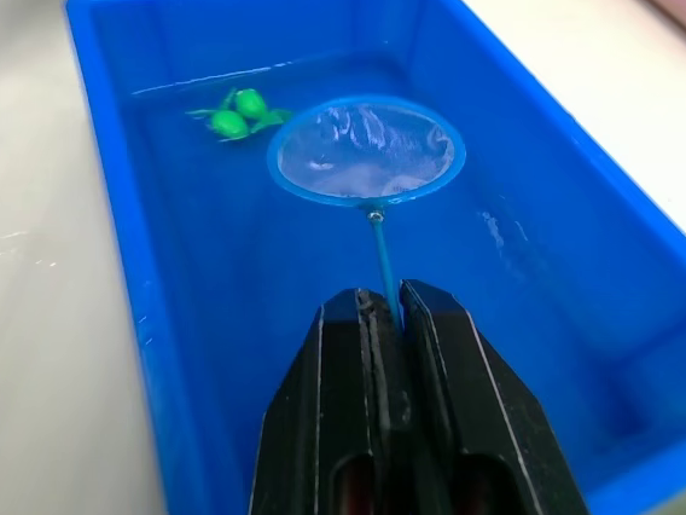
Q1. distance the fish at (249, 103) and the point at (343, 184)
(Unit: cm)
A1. The fish at (249, 103) and the point at (343, 184) sit about 13.0 cm from each other.

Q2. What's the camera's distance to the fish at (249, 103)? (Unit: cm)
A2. Relative to the camera, the fish at (249, 103) sits at a depth of 28.2 cm.

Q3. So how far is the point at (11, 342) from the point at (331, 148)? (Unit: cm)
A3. A string stretched from the point at (11, 342) to the point at (331, 148) would measure 18.5 cm.

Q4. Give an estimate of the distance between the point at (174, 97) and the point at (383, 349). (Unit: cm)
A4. The distance of the point at (174, 97) from the point at (383, 349) is about 27.2 cm.

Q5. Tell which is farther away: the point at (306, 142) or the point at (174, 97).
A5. As for the point at (306, 142) and the point at (174, 97), the farther away is the point at (174, 97).

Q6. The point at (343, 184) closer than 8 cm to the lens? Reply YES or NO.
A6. NO

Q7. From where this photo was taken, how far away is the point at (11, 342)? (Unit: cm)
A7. From the lens, the point at (11, 342) is about 23.7 cm away.

